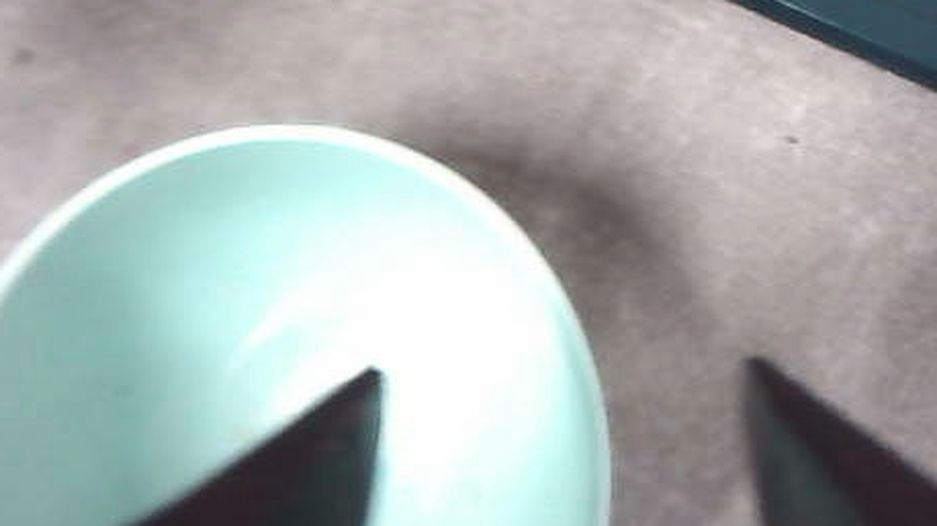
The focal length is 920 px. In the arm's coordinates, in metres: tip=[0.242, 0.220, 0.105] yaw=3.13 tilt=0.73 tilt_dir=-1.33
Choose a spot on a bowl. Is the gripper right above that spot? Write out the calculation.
Bowl: at (232, 273)
Going straight down, the gripper lands at: (615, 415)
Gap right in the image ≈ -0.084 m
Gap up in the image ≈ 0.031 m
Image right, in the arm's axes = (cos(yaw), sin(yaw)) = (cos(3.13), sin(3.13)) = (-1.000, 0.012)
Image up, in the arm's axes = (-sin(yaw), cos(yaw)) = (-0.012, -1.000)
Move = gap right × image right + gap up × image up = -0.084 × (-1.000, 0.012) + 0.031 × (-0.012, -1.000) = (0.084, -0.032) m
New position = tip + move = (0.242, 0.220) + (0.084, -0.032) = (0.326, 0.188) m
Length of the move = √(0.084² + (-0.032)²) = 0.090 m
Lined up (within 0.02 m)? 0.090 ≥ 0.02, so no
